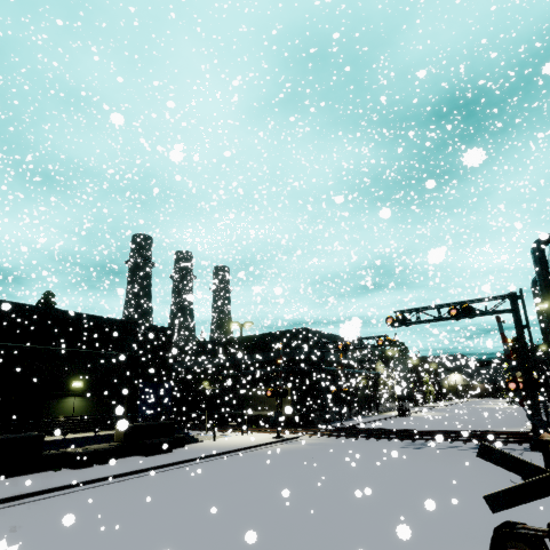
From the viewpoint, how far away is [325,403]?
1487 inches

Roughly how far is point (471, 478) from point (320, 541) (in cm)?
963

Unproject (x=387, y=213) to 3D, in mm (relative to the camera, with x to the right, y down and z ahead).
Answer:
(1030, -548, 3511)

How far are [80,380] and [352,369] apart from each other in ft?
117

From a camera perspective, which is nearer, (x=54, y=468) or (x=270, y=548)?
(x=270, y=548)

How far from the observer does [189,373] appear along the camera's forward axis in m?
51.3

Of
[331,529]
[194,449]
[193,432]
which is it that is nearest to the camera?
[331,529]

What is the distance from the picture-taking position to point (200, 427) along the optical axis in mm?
39033

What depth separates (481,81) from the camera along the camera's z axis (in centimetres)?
1489

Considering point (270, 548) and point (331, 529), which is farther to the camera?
point (331, 529)

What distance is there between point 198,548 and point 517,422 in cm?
4276

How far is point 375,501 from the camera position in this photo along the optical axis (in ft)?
39.8

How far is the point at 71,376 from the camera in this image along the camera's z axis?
847 inches

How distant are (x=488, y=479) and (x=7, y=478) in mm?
21031

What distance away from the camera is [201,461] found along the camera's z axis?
19874mm

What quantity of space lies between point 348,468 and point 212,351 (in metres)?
34.6

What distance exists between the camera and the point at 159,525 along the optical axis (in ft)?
33.0

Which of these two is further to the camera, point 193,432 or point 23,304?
point 193,432

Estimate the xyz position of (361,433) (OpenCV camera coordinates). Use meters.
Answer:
(7.11, 13.30, 29.63)

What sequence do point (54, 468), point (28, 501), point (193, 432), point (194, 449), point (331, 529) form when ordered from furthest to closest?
point (193, 432) > point (194, 449) > point (54, 468) > point (28, 501) > point (331, 529)

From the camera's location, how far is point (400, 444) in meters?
25.4

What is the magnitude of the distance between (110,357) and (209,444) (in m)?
9.49

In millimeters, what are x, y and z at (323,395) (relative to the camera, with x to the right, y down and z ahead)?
(5068, 13137, 38708)
